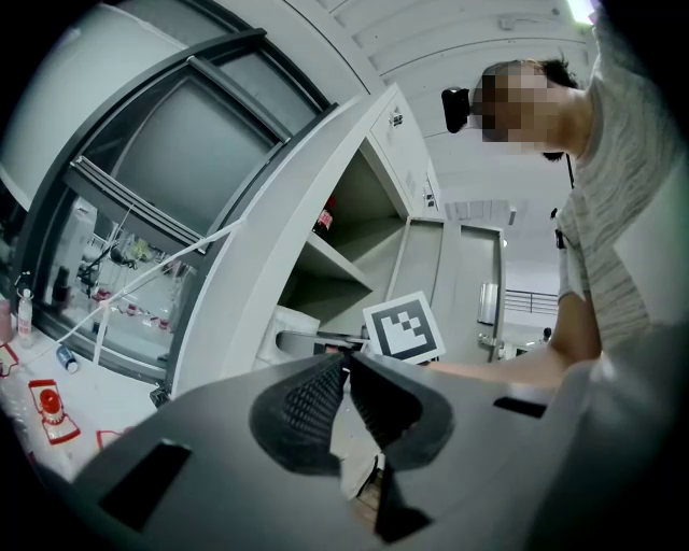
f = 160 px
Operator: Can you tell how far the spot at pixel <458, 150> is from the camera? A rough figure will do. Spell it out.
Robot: one hundred twenty centimetres
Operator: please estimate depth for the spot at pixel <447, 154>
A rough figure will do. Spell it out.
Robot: one hundred thirty-one centimetres
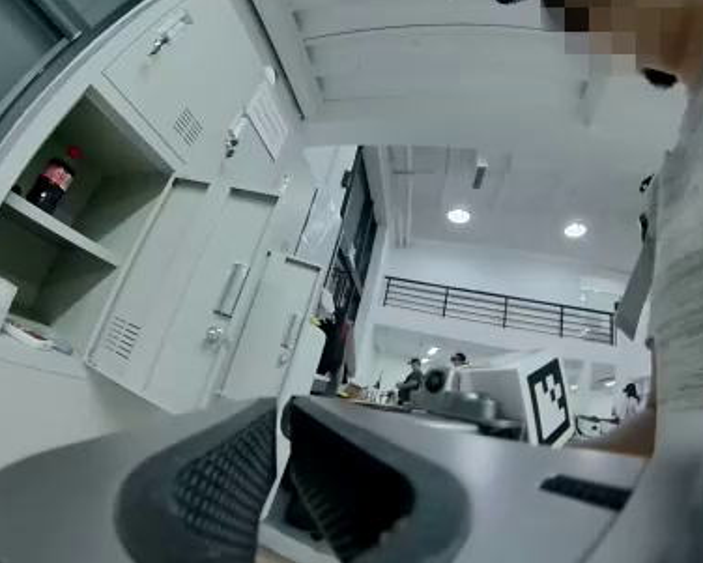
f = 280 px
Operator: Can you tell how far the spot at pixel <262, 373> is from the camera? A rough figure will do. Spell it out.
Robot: seventy centimetres
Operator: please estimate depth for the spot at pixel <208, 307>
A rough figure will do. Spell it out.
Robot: forty-one centimetres
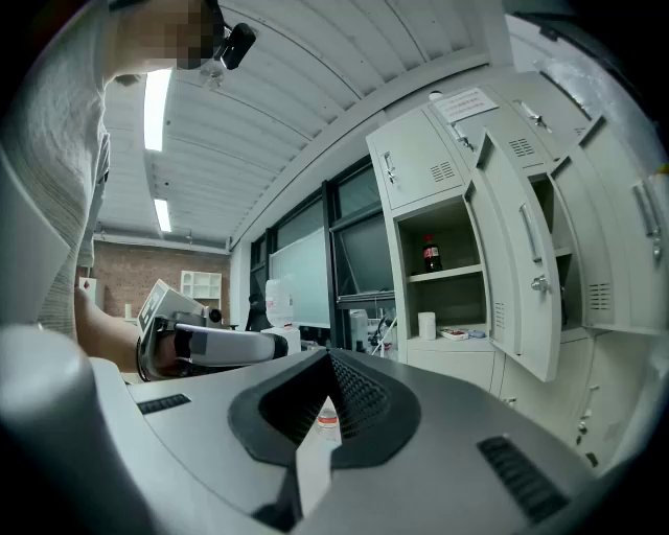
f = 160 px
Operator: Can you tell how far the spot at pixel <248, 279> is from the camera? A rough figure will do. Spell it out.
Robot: three hundred thirty-six centimetres
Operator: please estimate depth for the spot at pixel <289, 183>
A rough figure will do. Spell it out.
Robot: one hundred ninety-eight centimetres
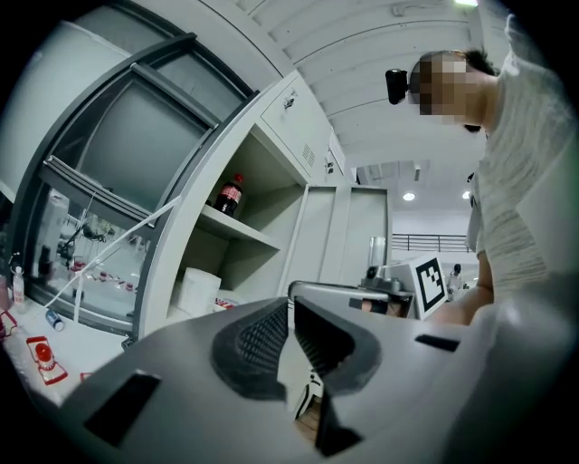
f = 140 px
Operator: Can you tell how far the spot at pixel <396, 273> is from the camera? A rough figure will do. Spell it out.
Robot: fourteen centimetres
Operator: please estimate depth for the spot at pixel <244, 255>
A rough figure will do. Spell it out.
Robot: fifty-one centimetres
